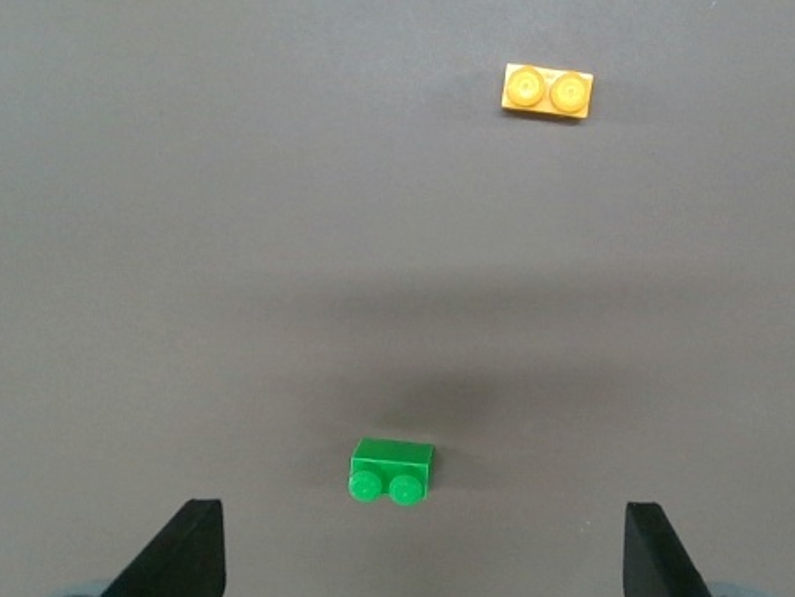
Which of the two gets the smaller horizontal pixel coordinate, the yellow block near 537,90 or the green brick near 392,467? The green brick
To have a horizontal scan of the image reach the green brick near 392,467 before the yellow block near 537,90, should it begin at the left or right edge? Left
